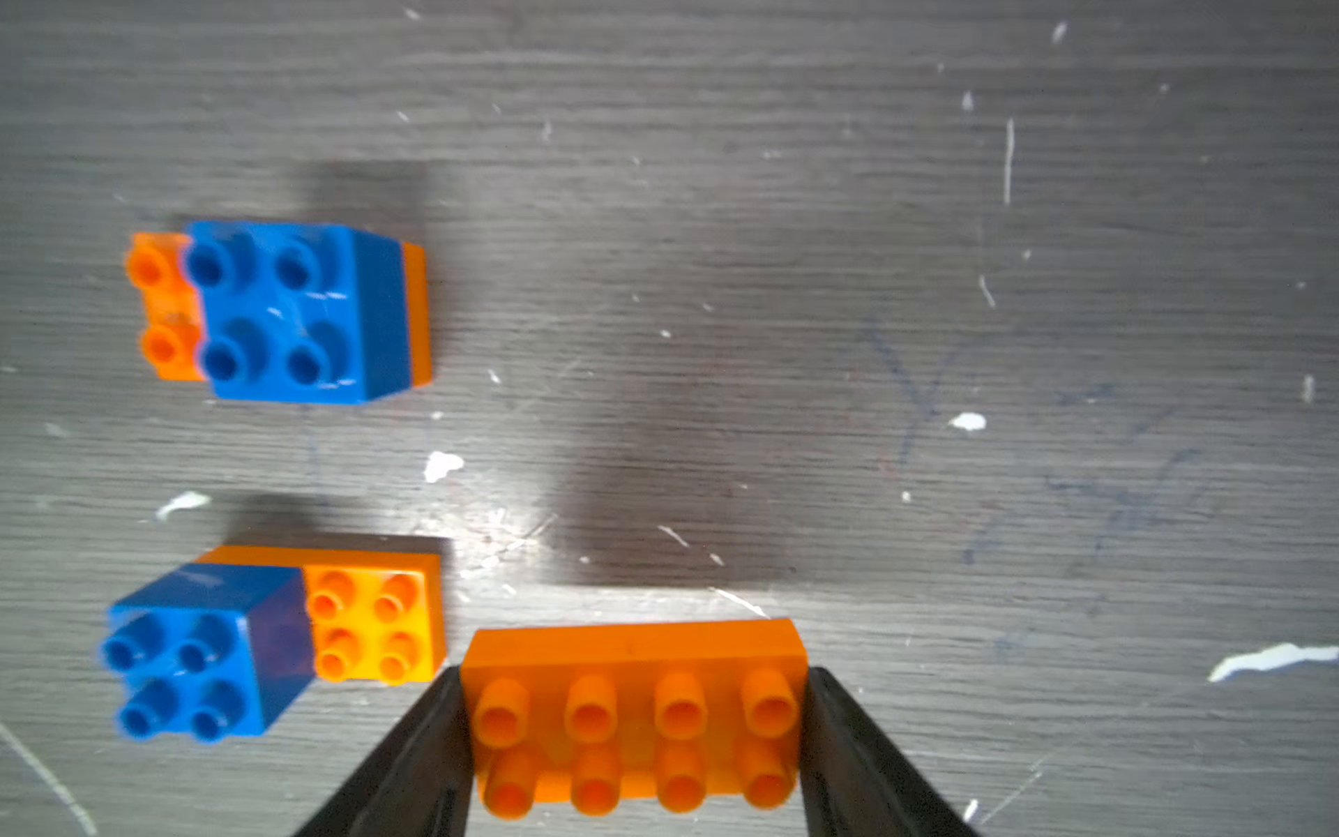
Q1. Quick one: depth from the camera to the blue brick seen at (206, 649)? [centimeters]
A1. 10.2

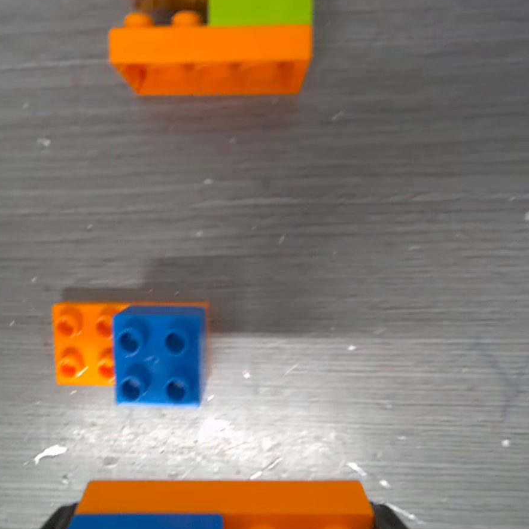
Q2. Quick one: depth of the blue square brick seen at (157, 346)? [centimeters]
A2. 14.1

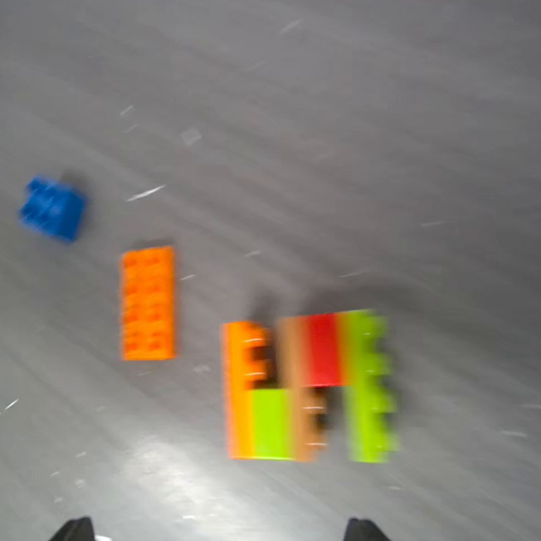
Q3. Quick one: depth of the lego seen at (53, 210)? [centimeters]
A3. 24.7

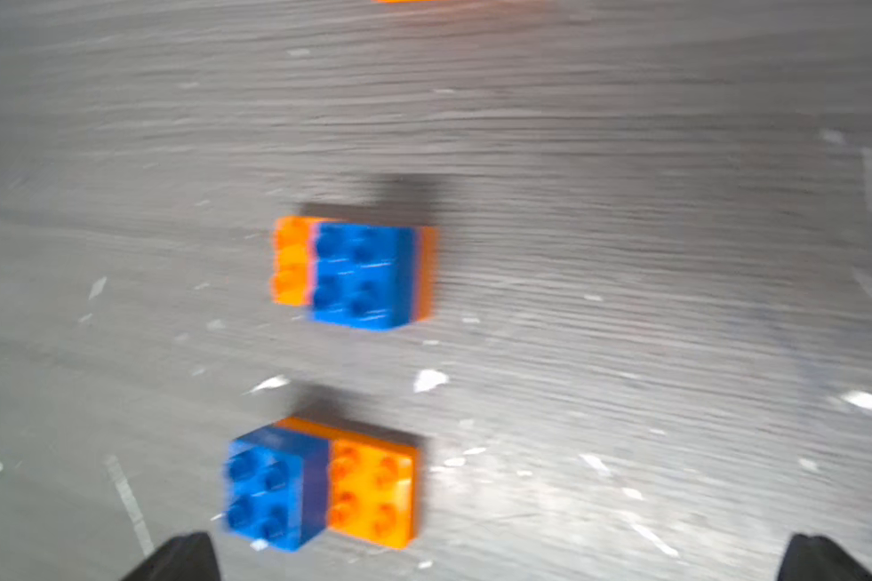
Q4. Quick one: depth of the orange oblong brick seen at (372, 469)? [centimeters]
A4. 21.6

